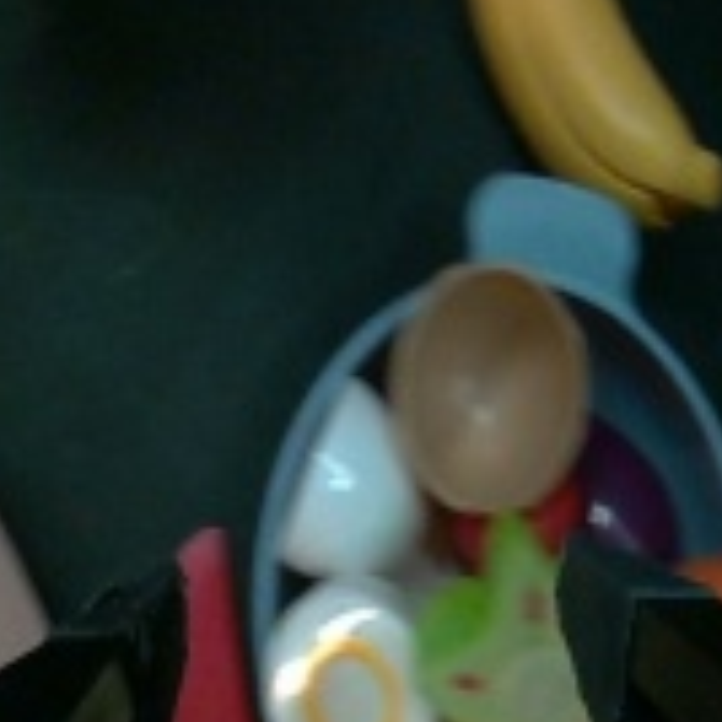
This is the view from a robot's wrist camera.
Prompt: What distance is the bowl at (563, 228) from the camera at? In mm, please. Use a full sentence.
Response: The bowl at (563, 228) has a depth from the camera of 305 mm.

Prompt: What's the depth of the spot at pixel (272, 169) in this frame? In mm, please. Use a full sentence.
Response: Along the camera's viewing axis, the spot at pixel (272, 169) is 313 mm out.

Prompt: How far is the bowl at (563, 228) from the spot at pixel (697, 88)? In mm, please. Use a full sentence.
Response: The 3D distance between the bowl at (563, 228) and the spot at pixel (697, 88) comes to 77 mm.

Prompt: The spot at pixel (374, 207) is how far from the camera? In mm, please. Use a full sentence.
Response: Looking through the camera, the spot at pixel (374, 207) is about 313 mm away.

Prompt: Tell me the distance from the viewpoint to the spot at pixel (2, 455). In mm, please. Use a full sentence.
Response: From the lens, the spot at pixel (2, 455) is about 295 mm away.

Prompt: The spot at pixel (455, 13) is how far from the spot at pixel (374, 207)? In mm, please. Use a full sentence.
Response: A straight line from the spot at pixel (374, 207) to the spot at pixel (455, 13) would be 63 mm long.

